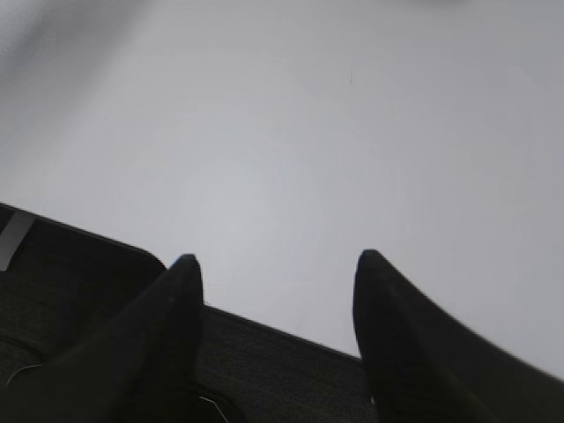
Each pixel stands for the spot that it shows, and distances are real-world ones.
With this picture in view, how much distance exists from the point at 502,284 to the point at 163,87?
328mm

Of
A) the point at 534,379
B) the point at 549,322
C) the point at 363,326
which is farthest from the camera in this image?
the point at 549,322

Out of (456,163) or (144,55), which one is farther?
(144,55)

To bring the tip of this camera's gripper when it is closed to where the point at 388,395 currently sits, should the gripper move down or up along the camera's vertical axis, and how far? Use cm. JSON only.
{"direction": "down", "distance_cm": 1.7}

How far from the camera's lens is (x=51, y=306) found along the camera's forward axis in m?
1.020

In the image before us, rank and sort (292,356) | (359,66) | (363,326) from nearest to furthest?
(363,326) < (359,66) < (292,356)

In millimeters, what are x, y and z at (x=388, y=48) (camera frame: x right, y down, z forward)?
(99, -140, 415)

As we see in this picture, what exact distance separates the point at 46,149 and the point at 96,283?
0.742 metres

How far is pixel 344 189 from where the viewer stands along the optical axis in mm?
352

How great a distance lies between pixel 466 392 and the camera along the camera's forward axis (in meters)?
0.061

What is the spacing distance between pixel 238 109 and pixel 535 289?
0.275m

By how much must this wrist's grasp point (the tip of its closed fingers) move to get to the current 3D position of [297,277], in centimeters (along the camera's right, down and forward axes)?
(1.1, 3.6, 20.1)

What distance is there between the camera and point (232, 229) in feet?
1.117

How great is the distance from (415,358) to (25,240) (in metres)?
1.216

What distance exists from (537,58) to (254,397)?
2.677 feet

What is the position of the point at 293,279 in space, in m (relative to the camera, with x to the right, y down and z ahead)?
(0.007, 0.063, 0.322)

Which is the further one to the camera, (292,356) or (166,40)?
(292,356)

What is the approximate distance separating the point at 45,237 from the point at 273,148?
942 mm

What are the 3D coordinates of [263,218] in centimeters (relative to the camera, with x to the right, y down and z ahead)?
(-1.7, 1.9, 34.3)

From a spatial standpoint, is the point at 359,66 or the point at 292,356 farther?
the point at 292,356

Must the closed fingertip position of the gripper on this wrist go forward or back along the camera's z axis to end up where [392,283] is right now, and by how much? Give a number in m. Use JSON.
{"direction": "back", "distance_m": 0.023}

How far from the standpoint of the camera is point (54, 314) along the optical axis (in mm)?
1012

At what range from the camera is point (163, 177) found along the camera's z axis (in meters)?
0.363

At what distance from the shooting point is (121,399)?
63 millimetres

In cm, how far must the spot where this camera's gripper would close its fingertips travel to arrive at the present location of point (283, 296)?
20.1

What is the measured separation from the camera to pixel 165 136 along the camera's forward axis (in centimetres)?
38.0

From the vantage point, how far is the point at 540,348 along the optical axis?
29.6 centimetres
